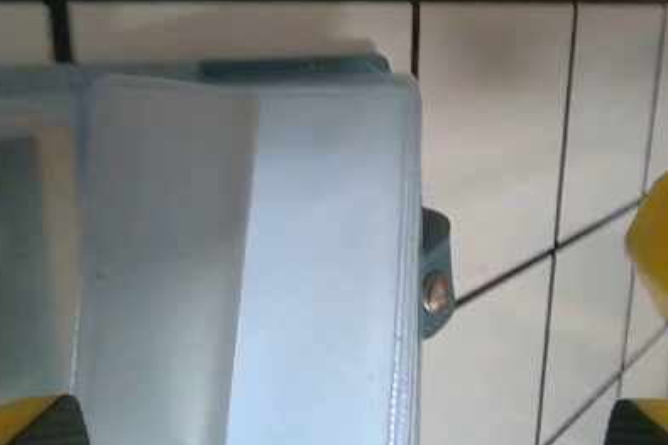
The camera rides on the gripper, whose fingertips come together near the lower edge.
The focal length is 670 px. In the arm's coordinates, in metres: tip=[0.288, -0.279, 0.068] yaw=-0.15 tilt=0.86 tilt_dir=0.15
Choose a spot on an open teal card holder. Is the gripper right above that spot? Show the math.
Open teal card holder: pixel (306, 283)
Spot straight below the gripper: (204, 353)
Offset right in the picture ≈ 0.028 m
Offset up in the picture ≈ 0.004 m
Picture right, in the arm's axes = (cos(yaw), sin(yaw)) = (cos(-0.15), sin(-0.15)) = (0.989, -0.149)
Picture up, in the arm's axes = (-sin(yaw), cos(yaw)) = (0.149, 0.989)
Move = offset right · picture right + offset up · picture up = 0.028 · (0.989, -0.149) + 0.004 · (0.149, 0.989) = (0.028, 0.000) m
Target = tip + move = (0.288, -0.279) + (0.028, 0.000) = (0.316, -0.279) m
Length of the move = √(0.028² + 0.000²) = 0.028 m
Lined up (within 0.02 m)? 0.028 ≥ 0.02, so no
